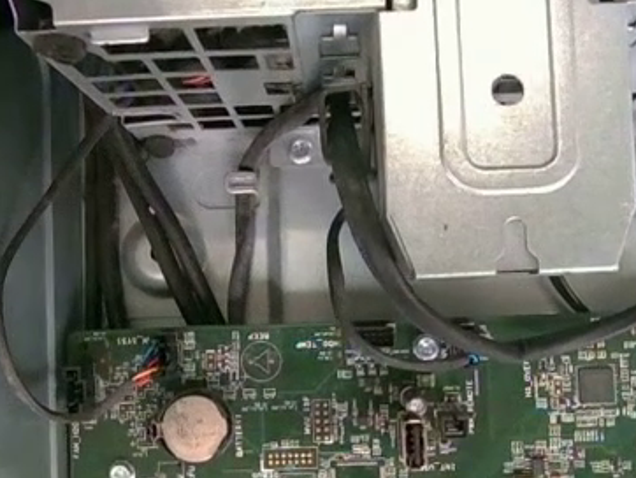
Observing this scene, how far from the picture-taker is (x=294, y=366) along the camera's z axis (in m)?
0.212

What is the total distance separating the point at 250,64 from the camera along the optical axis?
0.555ft

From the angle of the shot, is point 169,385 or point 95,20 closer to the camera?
point 95,20

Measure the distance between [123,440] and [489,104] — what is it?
0.487 feet

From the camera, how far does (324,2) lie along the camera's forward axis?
0.141m

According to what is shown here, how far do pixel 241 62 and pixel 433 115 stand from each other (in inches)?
2.15

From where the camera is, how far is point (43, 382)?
20.1 centimetres

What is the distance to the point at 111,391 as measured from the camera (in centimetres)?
21.3

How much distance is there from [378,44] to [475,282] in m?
0.109

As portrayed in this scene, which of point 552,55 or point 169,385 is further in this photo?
point 169,385

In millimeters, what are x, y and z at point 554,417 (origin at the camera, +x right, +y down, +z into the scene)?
(72, 54, 209)

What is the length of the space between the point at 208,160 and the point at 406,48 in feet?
0.374

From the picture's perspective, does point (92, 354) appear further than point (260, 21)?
Yes

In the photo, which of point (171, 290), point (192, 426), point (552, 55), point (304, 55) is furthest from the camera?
point (171, 290)

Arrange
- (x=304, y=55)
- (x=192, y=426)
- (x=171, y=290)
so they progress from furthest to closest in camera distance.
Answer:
1. (x=171, y=290)
2. (x=192, y=426)
3. (x=304, y=55)

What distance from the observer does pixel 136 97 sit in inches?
7.52

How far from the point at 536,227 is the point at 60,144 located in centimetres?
14.9

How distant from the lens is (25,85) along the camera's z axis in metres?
0.204

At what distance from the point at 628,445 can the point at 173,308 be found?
150 millimetres

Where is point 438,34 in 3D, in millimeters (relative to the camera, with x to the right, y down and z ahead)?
(23, -39, 137)

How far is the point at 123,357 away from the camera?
0.214 metres

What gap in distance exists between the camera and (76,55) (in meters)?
0.153

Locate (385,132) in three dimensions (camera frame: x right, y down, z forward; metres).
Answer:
(0.013, -0.020, 0.135)
